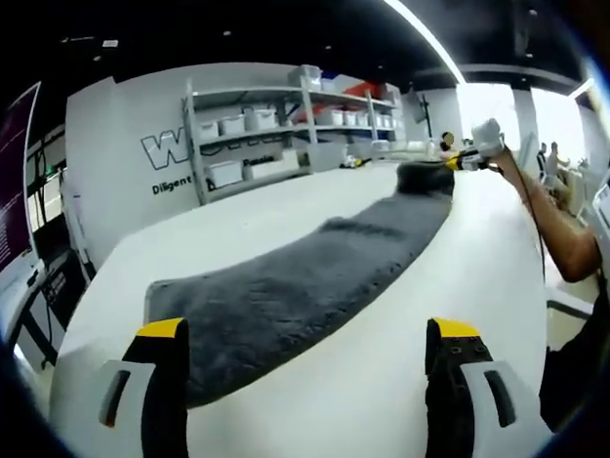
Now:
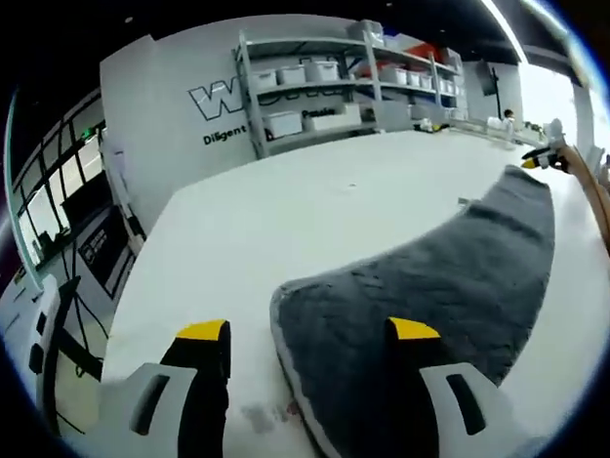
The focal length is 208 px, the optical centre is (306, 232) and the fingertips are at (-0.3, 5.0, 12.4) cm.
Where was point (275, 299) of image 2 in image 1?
[147, 296]
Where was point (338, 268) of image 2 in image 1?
[197, 274]
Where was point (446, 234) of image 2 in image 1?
[292, 247]
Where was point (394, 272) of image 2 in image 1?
[234, 274]
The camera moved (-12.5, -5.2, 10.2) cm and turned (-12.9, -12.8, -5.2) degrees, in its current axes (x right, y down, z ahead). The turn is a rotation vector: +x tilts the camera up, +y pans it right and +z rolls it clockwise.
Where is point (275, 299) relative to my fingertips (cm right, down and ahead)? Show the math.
In image 1: (147, 296)
Lens distortion: too large to triangulate
Depth: about 15.6 cm
Right of the camera: about -2.4 cm
Down from the camera: about 5.2 cm
Offset = (right, down, depth) - fingertips = (-2.4, 5.2, 15.6) - (-0.3, 5.0, 12.4) = (-2.1, 0.2, 3.2) cm
Between the fingers? no
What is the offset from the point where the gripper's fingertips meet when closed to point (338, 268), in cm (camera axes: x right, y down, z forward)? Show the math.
In image 1: (197, 274)
Lens distortion: too large to triangulate
Depth: about 20.8 cm
Right of the camera = (x - centre x) * depth / focal length = (338 - 306) * 20.8 / 208 = 3.2 cm
Down from the camera = (y - centre y) * depth / focal length = (268 - 232) * 20.8 / 208 = 3.6 cm
Offset = (right, down, depth) - fingertips = (3.2, 3.6, 20.8) - (-0.3, 5.0, 12.4) = (3.5, -1.4, 8.4) cm
Between the fingers? no
